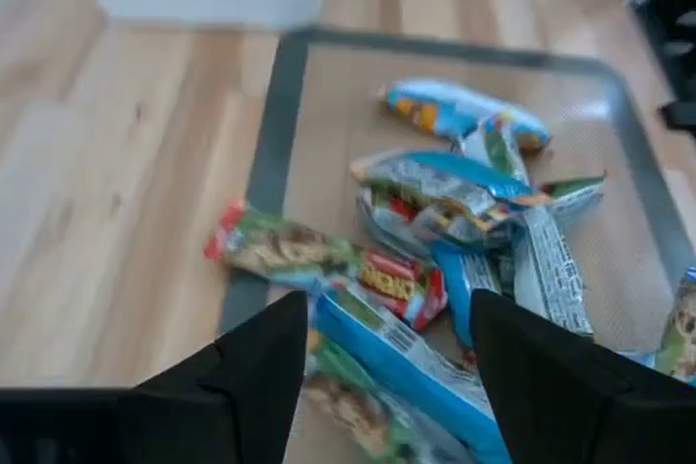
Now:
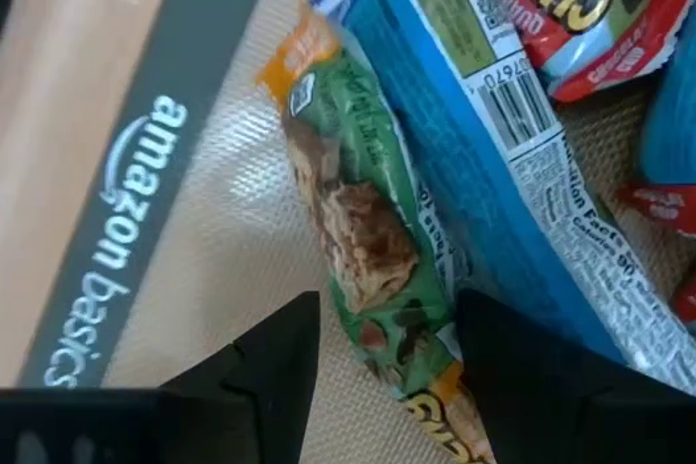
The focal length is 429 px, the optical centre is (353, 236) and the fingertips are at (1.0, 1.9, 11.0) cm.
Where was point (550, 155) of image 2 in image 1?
[423, 351]
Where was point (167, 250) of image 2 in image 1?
out of view
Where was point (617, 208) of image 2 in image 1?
[466, 364]
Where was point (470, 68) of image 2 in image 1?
[376, 328]
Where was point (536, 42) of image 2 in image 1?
[396, 309]
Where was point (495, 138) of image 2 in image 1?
[398, 350]
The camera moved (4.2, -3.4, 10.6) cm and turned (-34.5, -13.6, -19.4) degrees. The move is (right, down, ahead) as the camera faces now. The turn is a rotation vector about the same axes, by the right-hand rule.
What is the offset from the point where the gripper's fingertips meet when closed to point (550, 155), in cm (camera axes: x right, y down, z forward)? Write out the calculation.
Match in image 1: (423, 351)
Lens distortion: small
Without the rotation = (423, 351) rotated by (34.5, 13.6, 19.4) degrees = (536, 125)
Parallax in y = 125 − 155 = -30 px
Pixels from centre = 125 − 236 = -111 px
Depth = (focal length × move down − pixels from centre × move ahead) / parallax = (429 × (-3.4) − (-111) × 10.6) / (-30) = (-1458.6 − (-1176.6)) / (-30) = -282 / (-30) = 9.4 cm
Right of the camera = (x − centre x) × depth / focal length = (550 − 353) × 9.4 / 429 = 4.3 cm
Down from the camera = (y − centre y) × depth / focal length = (155 − 236) × 9.4 / 429 = -1.8 cm
Offset = (right, down, depth) − fingertips = (4.3, -1.8, 9.4) − (1.0, 1.9, 11.0) = (3.3, -3.7, -1.6) cm
Between the fingers? no
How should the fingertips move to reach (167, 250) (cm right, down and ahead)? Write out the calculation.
Match in image 1: out of view, so can't triangulate
Depth by eye ≈ 12.8 cm
Right of the camera = (x − centre x) × depth / focal length = (167 − 353) × 12.8 / 429 = -5.5 cm
Down from the camera = (y − centre y) × depth / focal length = (250 − 236) × 12.8 / 429 = 0.4 cm
Offset = (right, down, depth) − fingertips = (-5.5, 0.4, 12.8) − (1.0, 1.9, 11.0) = (-6.5, -1.5, 1.8) cm
Between the fingers? no
